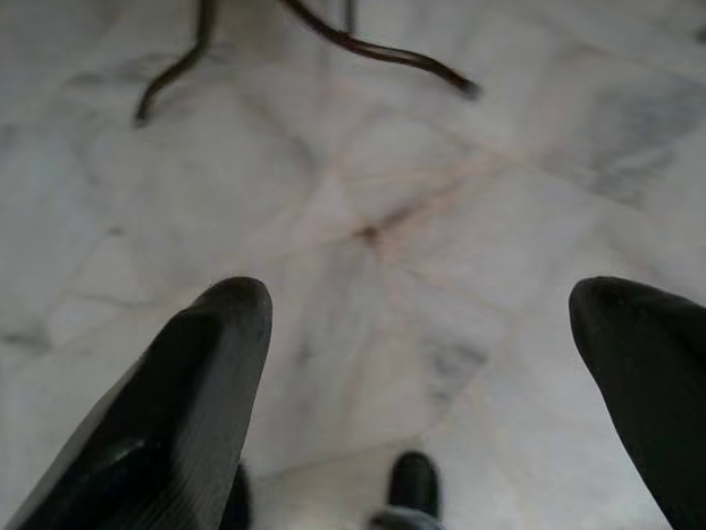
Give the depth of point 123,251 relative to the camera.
Maybe 85.6 cm.

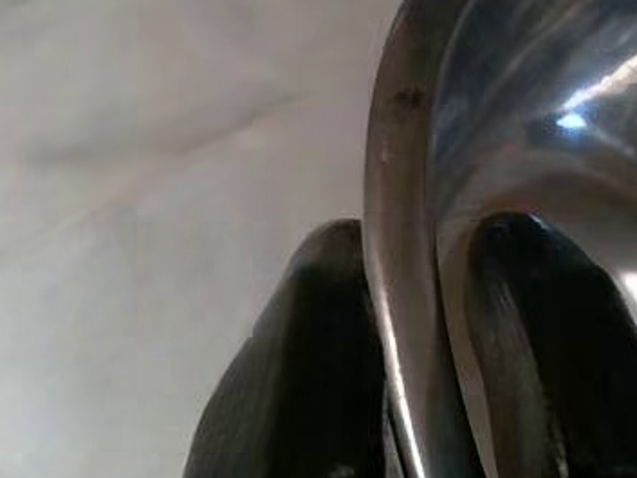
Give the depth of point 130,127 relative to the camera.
Maybe 81.6 cm.

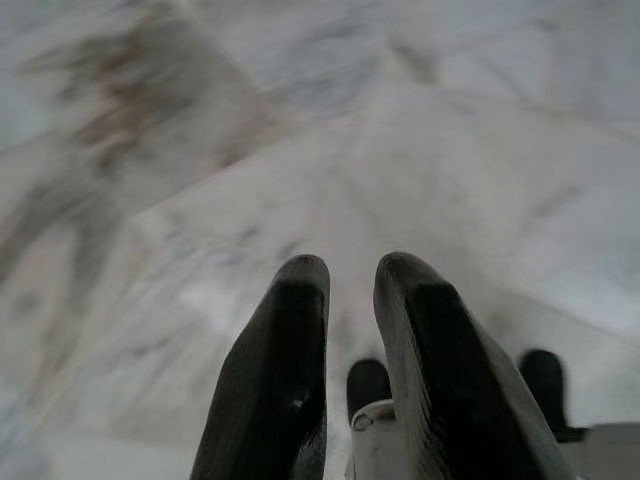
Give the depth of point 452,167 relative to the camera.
Maybe 83.3 cm.

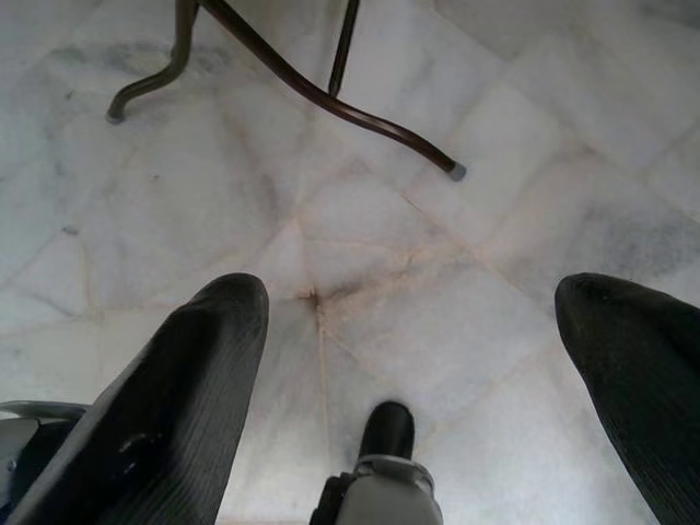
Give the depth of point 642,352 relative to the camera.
Maybe 7.2 cm.

